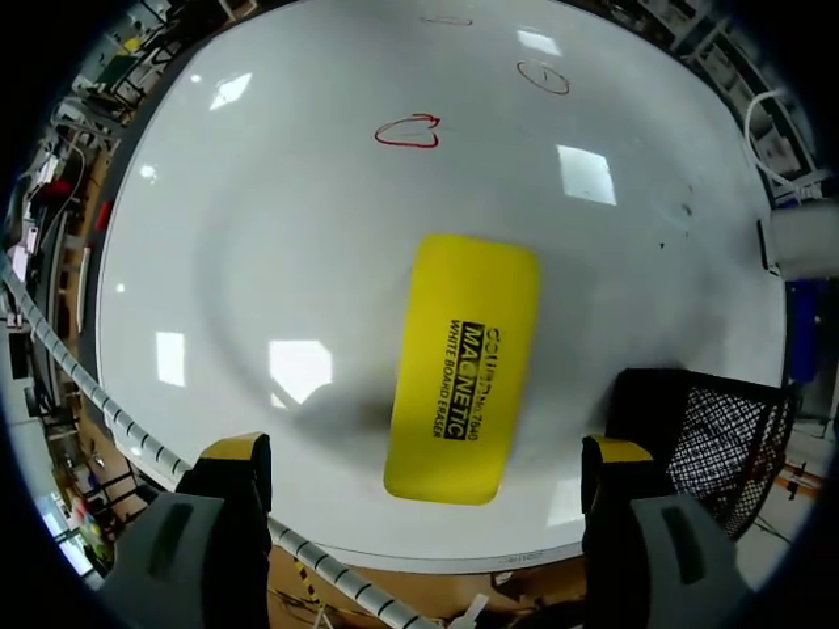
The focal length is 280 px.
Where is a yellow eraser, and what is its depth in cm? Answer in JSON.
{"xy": [473, 302], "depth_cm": 9.9}
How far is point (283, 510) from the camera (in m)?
0.127
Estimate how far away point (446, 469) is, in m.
0.099
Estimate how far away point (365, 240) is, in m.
0.128
